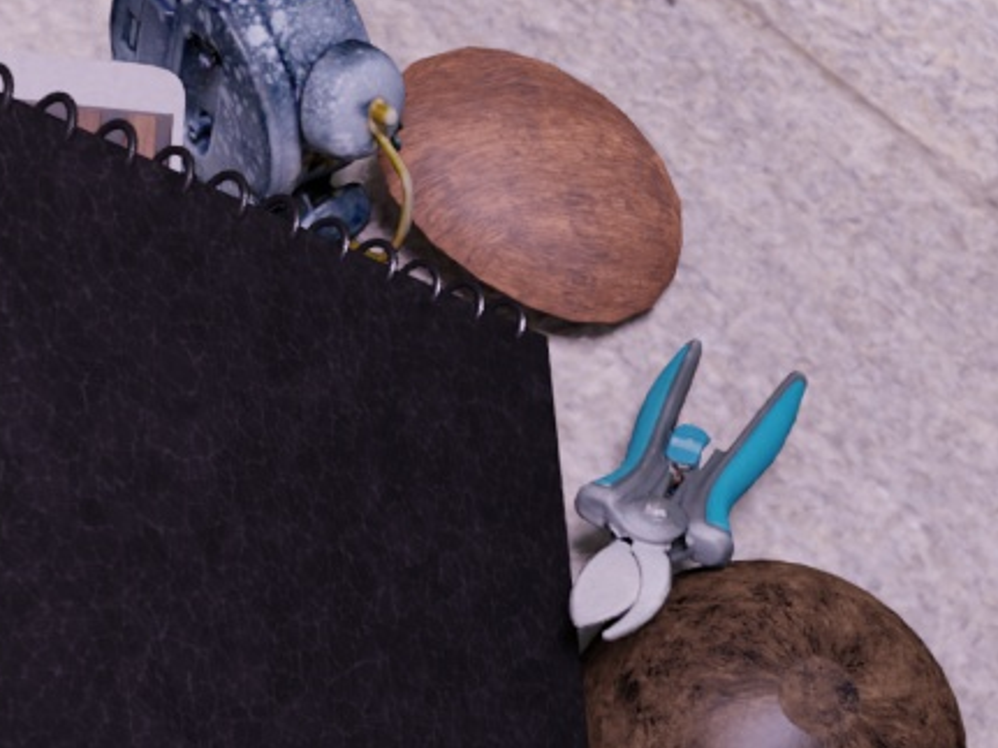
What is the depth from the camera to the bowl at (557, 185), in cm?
69.5
